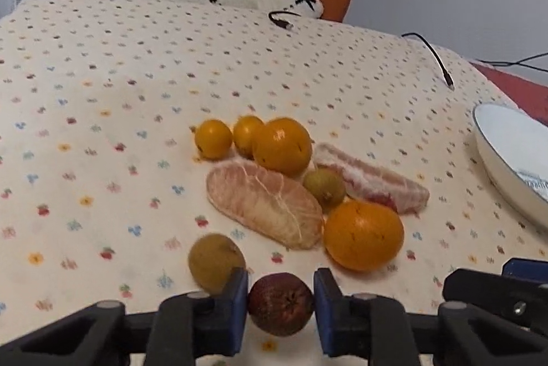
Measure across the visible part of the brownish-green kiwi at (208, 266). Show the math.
Real size ≈ 2.6 cm
Opposite edges: (195, 280), (233, 241)
Apparent size = √((233 − 195)² + (280 − 241)²) = 54 px
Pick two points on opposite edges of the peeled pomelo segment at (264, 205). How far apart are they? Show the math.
Real size ≈ 3.6 cm
Opposite edges: (252, 229), (280, 174)
Apparent size = √((280 − 252)² + (229 − 174)²) = 62 px
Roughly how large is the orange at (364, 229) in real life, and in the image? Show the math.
Real size ≈ 3.8 cm
Opposite edges: (358, 271), (368, 202)
Apparent size = √((368 − 358)² + (271 − 202)²) = 70 px
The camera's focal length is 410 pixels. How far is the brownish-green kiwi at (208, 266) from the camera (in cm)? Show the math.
Depth = focal length × real size ÷ apparent size = 410 × 2.6 ÷ 54 = 19.7 cm
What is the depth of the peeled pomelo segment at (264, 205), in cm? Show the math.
Depth = focal length × real size ÷ apparent size = 410 × 3.6 ÷ 62 = 23.8 cm
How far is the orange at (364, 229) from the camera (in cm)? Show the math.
Depth = focal length × real size ÷ apparent size = 410 × 3.8 ÷ 70 = 22.3 cm
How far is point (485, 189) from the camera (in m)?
0.347
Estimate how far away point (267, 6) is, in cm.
86.6
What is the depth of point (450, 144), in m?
0.394
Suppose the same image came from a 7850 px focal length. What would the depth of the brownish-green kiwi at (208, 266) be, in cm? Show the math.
Depth = focal length × real size ÷ apparent size = 7850 × 2.6 ÷ 54 = 378.0 cm
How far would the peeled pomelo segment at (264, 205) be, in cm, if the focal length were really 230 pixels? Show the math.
Depth = focal length × real size ÷ apparent size = 230 × 3.6 ÷ 62 = 13.4 cm
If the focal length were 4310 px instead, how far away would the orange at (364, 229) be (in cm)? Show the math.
Depth = focal length × real size ÷ apparent size = 4310 × 3.8 ÷ 70 = 234.0 cm
